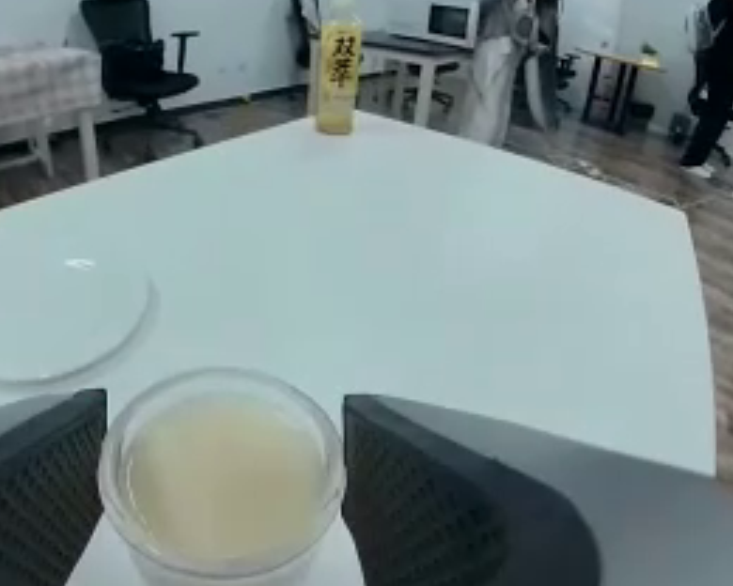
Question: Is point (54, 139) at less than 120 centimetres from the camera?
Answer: No

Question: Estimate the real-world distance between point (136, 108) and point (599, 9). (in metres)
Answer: 5.008

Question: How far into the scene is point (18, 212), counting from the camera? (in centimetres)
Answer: 31.4

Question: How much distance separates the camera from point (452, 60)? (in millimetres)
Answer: 1974

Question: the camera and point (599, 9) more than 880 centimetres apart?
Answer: No

